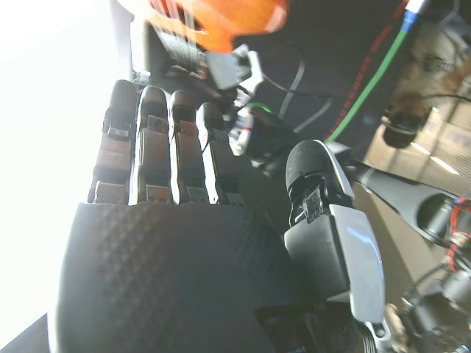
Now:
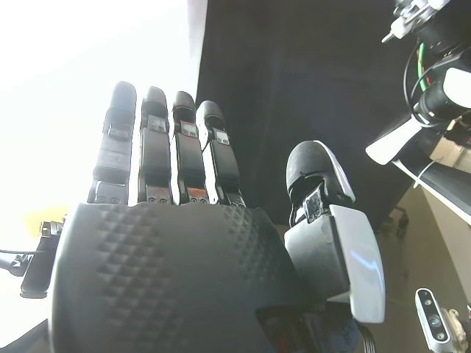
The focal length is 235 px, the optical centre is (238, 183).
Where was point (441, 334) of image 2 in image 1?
[382, 331]
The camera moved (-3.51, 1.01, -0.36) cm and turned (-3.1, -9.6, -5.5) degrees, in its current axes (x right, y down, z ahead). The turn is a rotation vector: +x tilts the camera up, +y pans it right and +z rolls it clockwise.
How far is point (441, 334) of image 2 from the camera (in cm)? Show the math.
Same point in image 1: (382, 331)
Lens distortion: too large to triangulate
Depth by eye ≈ 25.5 cm
